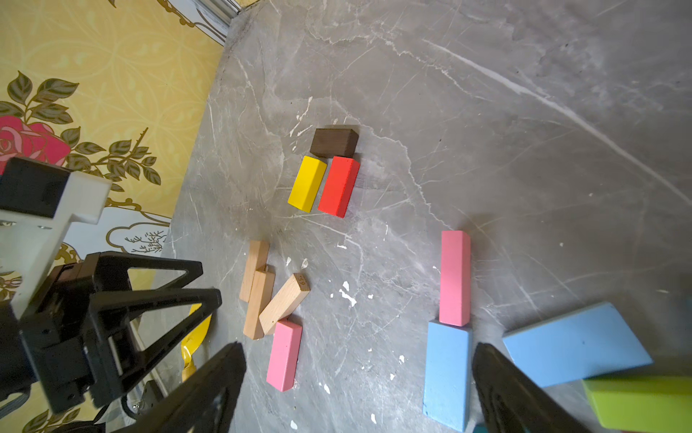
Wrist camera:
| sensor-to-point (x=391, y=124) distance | 0.259m |
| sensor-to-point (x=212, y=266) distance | 0.410m |
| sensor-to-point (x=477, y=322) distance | 0.181m |
